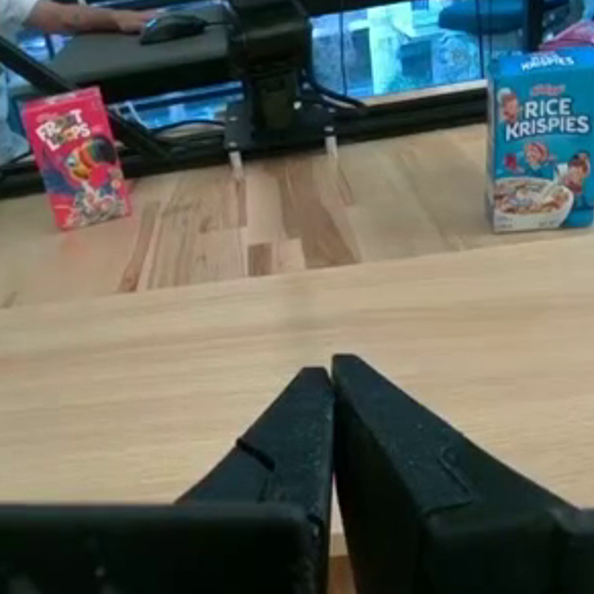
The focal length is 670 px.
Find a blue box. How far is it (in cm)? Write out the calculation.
Location: (548, 86)
Opposite edges: (548, 52), (548, 227)
Apparent size = 227 - 52 = 175 px
Actual size ≈ 12.9 cm
Distance from the camera = focal length · actual size / apparent size = 670 · 12.9 / 175 = 49.4 cm
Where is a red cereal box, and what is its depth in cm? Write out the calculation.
Location: (66, 121)
Opposite edges: (59, 96), (92, 222)
Apparent size = √((92 - 59)² + (222 - 96)²) = 130 px
Actual size ≈ 12.2 cm
Distance from the camera = focal length · actual size / apparent size = 670 · 12.2 / 130 = 62.9 cm
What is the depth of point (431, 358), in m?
0.313
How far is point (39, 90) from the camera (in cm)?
73.3
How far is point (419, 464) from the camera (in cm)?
6.8
